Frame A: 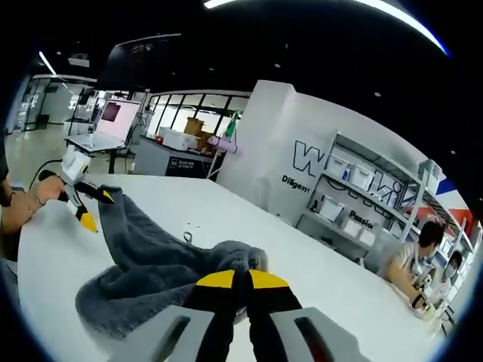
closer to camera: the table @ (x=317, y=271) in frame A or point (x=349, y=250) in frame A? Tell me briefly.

The table @ (x=317, y=271) in frame A is nearer.

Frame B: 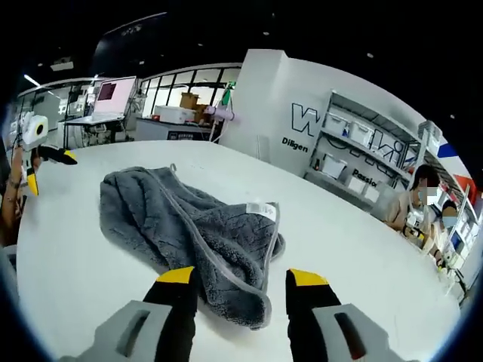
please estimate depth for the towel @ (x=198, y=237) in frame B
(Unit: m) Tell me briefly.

The depth is 0.2 meters.

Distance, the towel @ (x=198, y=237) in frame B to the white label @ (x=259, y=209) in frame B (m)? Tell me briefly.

roughly 0.1 meters

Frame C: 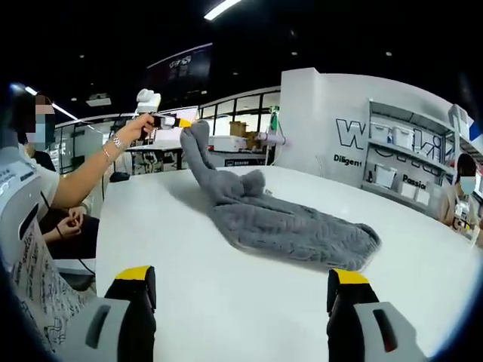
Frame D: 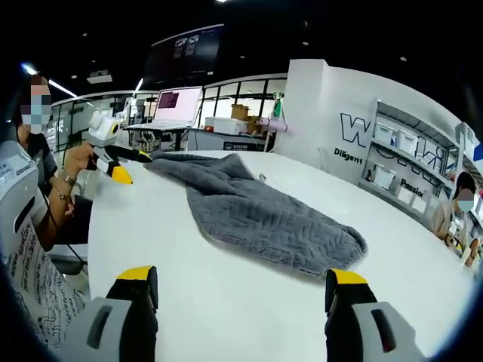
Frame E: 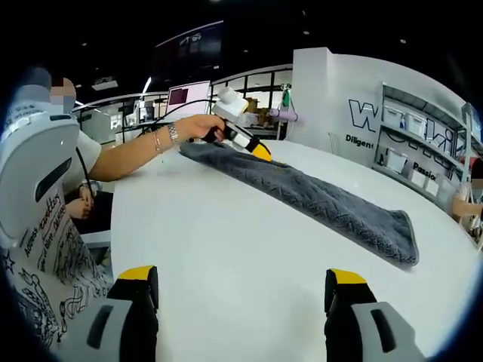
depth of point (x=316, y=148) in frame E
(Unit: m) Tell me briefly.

I'd say 2.5 meters.

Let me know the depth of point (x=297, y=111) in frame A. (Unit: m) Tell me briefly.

Point (x=297, y=111) in frame A sits about 2.6 meters away.

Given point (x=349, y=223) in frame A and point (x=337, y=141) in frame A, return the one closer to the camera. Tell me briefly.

That would be point (x=349, y=223) in frame A.

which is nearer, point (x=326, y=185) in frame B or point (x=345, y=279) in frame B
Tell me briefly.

It looks like point (x=345, y=279) in frame B is nearer.

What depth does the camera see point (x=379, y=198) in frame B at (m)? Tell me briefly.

Its depth is about 1.2 meters.

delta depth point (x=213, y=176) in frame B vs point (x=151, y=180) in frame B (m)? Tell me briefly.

I'd say 0.3 meters.

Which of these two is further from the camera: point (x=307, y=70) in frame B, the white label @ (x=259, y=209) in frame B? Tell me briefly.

It's point (x=307, y=70) in frame B.

